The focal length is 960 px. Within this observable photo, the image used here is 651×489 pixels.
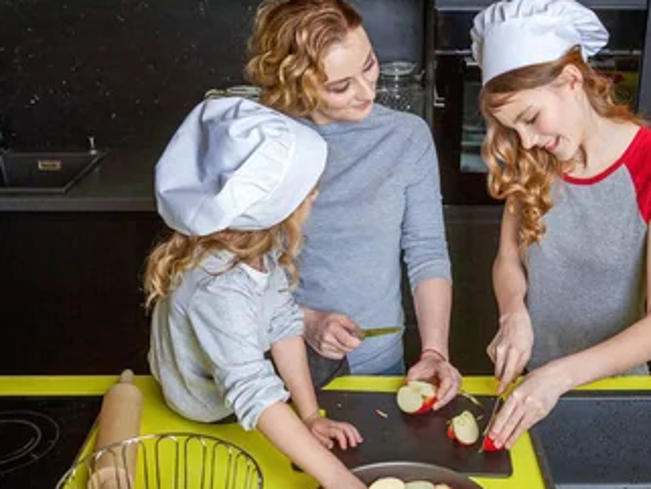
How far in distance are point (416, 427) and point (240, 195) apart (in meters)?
0.46

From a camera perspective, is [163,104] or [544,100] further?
[163,104]

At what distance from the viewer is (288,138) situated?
122 cm

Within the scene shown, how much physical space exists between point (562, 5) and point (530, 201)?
0.34 metres

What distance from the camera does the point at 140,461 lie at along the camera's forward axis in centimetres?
134

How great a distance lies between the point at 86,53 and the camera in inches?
118

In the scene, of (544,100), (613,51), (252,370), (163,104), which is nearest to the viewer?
(252,370)

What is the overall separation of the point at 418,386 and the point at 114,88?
74.5 inches

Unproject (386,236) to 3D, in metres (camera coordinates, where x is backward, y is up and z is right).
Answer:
(-1.76, 0.01, 0.11)

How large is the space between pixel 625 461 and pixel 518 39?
67 cm

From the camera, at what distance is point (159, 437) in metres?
1.18

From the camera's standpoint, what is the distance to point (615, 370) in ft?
4.61

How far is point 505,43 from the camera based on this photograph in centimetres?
147

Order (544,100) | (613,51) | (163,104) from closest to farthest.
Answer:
(544,100)
(613,51)
(163,104)

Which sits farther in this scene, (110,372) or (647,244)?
(110,372)

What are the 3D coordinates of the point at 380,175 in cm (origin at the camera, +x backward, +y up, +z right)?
(-174, 12, 10)

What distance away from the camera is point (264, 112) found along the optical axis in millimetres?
1245

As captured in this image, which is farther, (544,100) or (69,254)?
(69,254)

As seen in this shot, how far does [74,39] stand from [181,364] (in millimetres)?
1852

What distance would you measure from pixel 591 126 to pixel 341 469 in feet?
2.56

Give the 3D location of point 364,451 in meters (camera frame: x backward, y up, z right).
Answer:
(-1.35, -0.29, 0.05)

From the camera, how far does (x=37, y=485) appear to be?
1329 millimetres

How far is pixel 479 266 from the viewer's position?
2677mm
